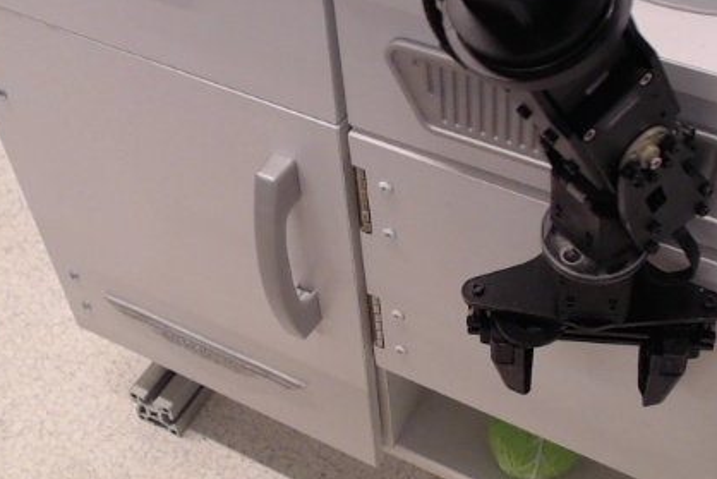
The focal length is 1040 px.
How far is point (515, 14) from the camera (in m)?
0.231
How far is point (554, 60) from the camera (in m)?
0.247
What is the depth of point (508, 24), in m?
0.242
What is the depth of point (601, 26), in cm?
24.3
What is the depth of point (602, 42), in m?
0.248
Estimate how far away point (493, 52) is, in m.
0.253
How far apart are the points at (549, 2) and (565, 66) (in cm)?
1.9
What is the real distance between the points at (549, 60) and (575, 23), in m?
0.011
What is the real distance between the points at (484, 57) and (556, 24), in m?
0.021
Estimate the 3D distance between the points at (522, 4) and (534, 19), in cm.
0.8
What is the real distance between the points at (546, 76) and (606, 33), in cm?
1.7
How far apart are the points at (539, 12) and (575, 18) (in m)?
0.016
